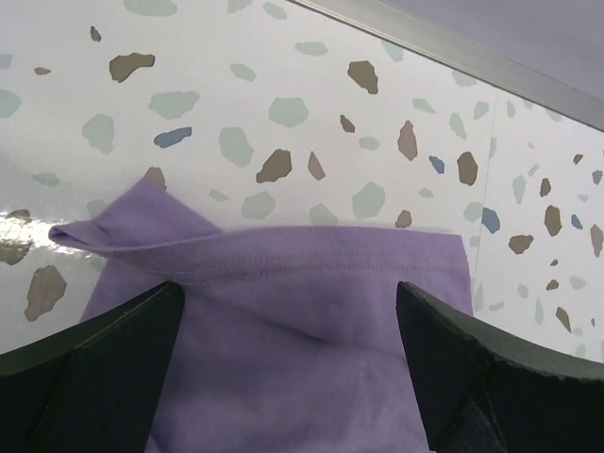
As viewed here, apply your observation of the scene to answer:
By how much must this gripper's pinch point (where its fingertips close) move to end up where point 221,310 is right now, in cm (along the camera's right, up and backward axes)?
(-2.9, -1.1, -1.0)

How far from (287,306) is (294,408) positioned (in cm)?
4.7

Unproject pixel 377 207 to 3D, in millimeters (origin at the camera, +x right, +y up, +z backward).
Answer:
(35, 11, -187)

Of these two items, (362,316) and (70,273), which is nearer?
(70,273)

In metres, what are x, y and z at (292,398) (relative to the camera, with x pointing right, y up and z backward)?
(-0.007, -0.076, -0.166)

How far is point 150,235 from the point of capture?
15.0 cm

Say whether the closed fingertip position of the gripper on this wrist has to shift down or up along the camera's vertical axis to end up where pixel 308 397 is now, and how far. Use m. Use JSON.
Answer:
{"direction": "down", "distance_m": 0.053}

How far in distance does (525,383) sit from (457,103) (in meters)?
0.18

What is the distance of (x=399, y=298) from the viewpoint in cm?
14.4

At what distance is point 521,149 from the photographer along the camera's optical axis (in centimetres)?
22.1

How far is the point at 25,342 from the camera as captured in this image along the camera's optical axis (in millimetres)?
135

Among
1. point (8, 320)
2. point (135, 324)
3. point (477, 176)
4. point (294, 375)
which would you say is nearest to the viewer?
point (135, 324)

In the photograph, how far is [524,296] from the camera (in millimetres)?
215

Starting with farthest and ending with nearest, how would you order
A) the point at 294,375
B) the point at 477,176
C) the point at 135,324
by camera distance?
the point at 477,176 → the point at 294,375 → the point at 135,324

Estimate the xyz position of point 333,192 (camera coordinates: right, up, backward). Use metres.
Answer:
(0.012, 0.018, -0.179)

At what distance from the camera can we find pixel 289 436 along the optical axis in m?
0.16

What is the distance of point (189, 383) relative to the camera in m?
0.15

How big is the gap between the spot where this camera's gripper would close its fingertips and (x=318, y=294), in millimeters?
25

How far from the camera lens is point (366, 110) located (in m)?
0.19

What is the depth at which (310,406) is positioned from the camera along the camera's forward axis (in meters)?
0.17

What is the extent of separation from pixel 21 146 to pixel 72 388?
0.352 ft

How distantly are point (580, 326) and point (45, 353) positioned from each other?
27.5 cm

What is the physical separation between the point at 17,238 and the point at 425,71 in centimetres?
20.6

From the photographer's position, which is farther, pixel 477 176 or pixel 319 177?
pixel 477 176

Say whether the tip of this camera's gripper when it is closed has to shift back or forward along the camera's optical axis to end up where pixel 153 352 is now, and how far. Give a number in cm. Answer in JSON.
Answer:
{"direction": "back", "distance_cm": 3.0}

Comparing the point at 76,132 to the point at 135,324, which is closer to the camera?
the point at 135,324

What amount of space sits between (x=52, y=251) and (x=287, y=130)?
0.11 meters
